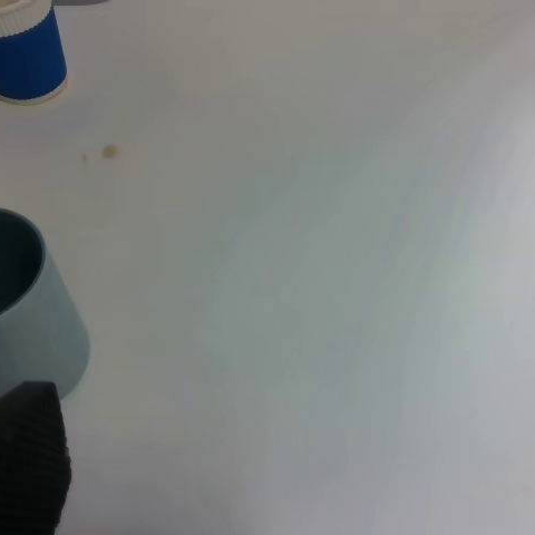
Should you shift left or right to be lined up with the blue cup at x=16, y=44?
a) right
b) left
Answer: b
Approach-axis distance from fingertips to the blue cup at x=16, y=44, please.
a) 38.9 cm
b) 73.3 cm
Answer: a
